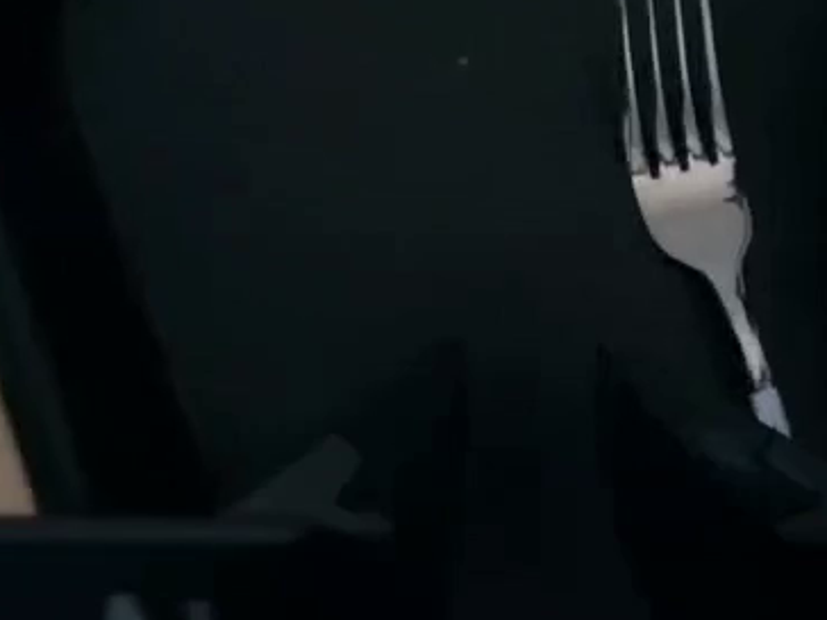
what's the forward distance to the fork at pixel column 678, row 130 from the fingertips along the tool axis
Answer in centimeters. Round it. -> Roughly 3 centimeters ahead of the tips.
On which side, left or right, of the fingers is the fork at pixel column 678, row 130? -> Right!
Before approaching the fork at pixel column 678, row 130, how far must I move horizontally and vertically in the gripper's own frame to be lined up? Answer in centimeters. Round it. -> Move the gripper 3 centimeters right and 3 centimeters up.
